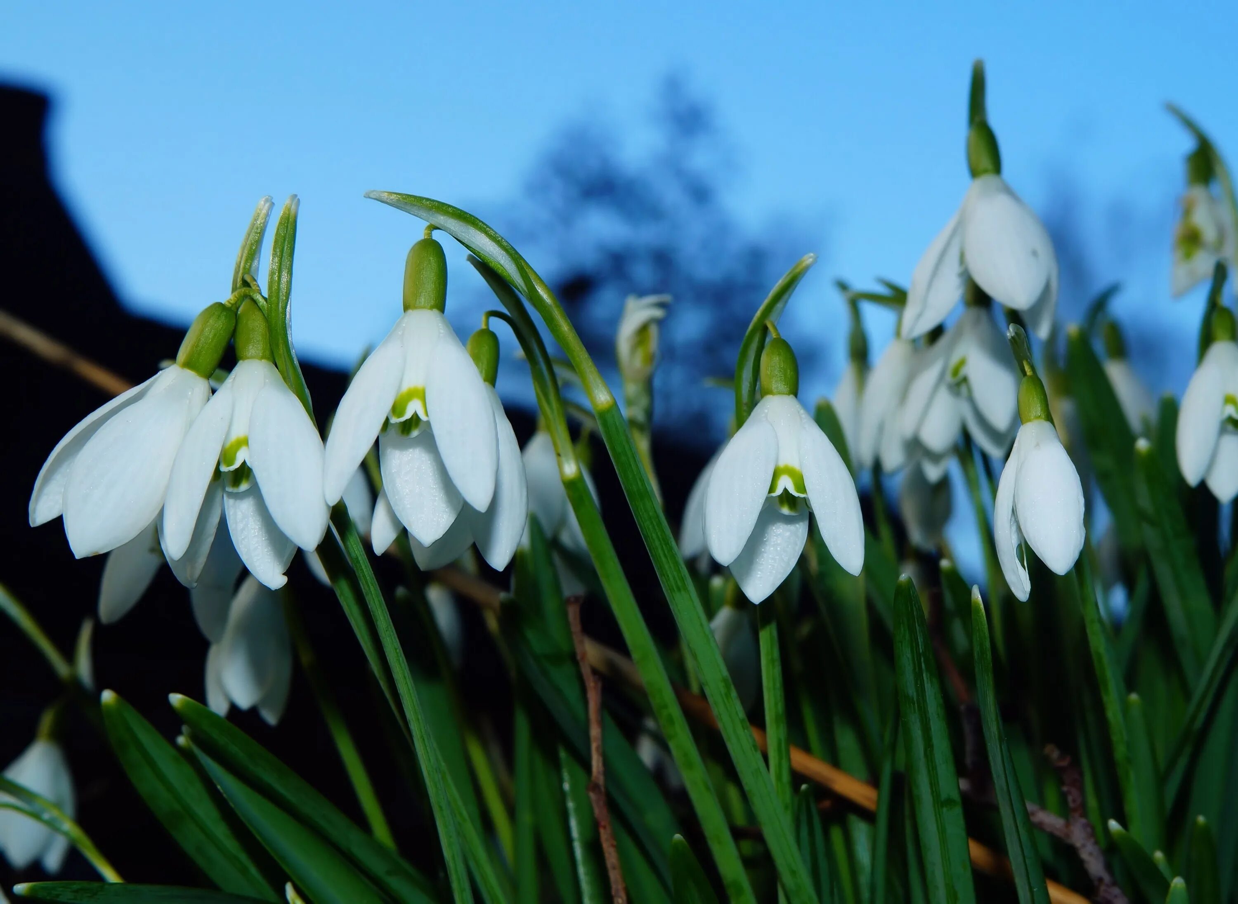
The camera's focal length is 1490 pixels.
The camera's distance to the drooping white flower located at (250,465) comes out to 15.3 centimetres.
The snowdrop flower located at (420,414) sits 15.7 centimetres from the camera.
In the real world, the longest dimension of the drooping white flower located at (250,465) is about 2.7 centimetres.
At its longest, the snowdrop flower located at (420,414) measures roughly 3.3 centimetres.
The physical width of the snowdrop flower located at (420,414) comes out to 1.8 centimetres.
